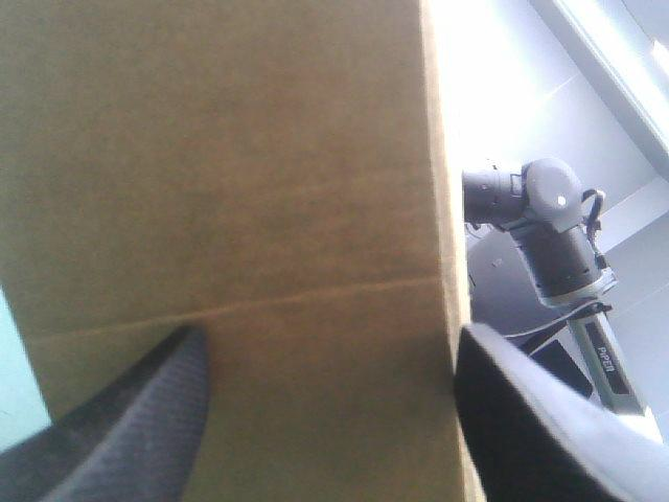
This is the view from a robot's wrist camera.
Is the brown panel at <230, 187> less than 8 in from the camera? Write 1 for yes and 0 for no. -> 1
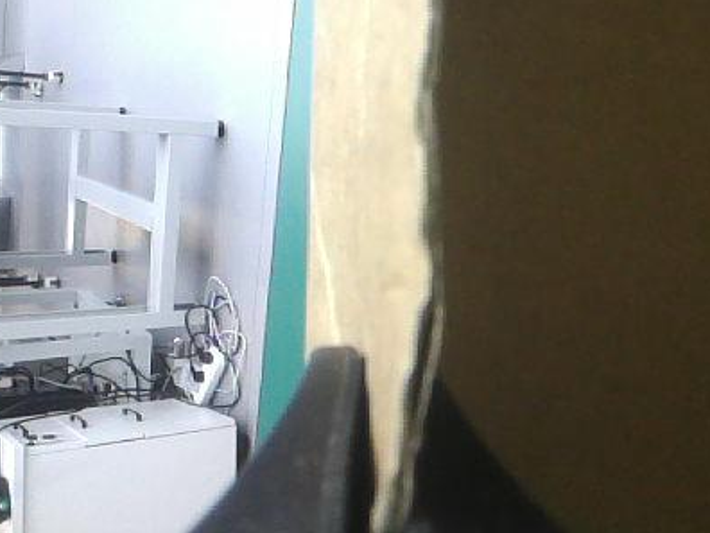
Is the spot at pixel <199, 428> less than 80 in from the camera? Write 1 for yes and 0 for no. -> 0
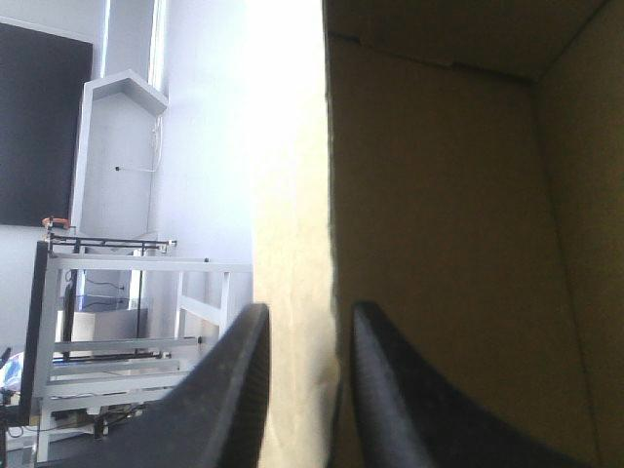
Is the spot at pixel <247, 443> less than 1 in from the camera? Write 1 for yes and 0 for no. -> 0
